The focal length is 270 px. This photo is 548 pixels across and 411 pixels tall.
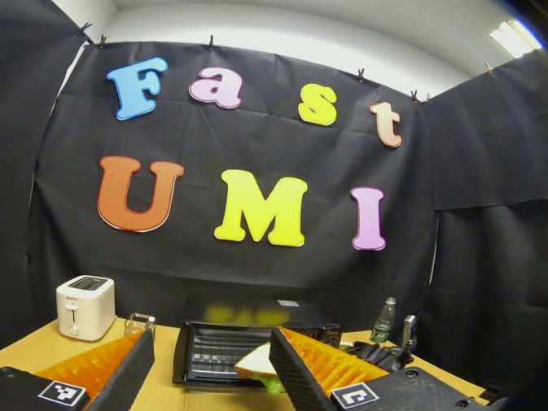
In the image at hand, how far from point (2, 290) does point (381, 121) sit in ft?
5.670

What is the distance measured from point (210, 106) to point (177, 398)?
3.506 feet

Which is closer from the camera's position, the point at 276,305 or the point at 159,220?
the point at 276,305

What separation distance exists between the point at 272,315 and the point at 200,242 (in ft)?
1.468

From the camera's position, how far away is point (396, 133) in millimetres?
1162

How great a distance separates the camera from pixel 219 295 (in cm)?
82.0

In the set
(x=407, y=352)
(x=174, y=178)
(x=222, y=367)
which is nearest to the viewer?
(x=407, y=352)

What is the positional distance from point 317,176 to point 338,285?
0.496m

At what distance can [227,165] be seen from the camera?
94.7cm

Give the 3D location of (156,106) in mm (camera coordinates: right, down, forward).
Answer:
(-437, -455, 880)

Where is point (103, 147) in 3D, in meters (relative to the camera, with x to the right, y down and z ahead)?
(-0.607, -0.256, 0.784)

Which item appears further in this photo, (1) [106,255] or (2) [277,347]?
(1) [106,255]

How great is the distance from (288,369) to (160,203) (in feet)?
2.760

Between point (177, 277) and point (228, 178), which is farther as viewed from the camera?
point (228, 178)

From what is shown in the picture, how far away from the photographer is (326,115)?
1.112 metres

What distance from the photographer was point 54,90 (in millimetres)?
632

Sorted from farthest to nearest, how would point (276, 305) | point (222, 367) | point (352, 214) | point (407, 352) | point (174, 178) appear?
1. point (352, 214)
2. point (174, 178)
3. point (276, 305)
4. point (222, 367)
5. point (407, 352)

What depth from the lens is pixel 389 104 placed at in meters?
1.178

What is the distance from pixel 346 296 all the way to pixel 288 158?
0.661 metres

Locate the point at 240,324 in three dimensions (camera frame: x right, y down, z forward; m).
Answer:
(-0.052, 0.242, 0.421)

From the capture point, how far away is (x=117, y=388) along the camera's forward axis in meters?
0.064

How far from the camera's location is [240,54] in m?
1.032

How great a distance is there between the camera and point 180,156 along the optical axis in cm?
89.2
